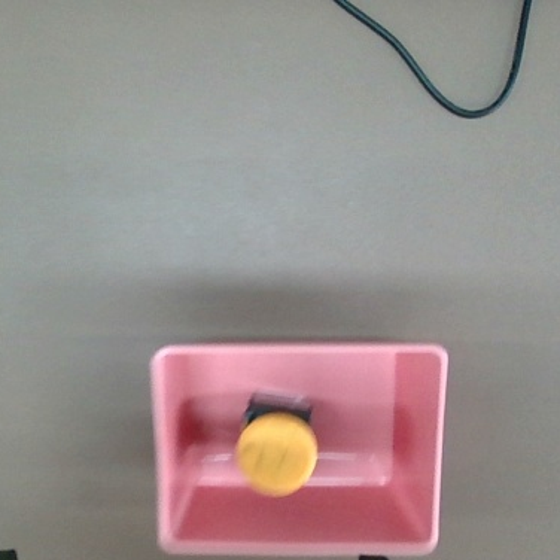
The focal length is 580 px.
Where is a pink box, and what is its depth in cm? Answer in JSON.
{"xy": [422, 432], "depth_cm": 31.1}
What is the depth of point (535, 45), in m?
0.320
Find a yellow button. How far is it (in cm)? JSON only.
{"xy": [277, 455], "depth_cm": 28.0}
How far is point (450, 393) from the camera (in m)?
0.355
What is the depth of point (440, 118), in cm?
32.8
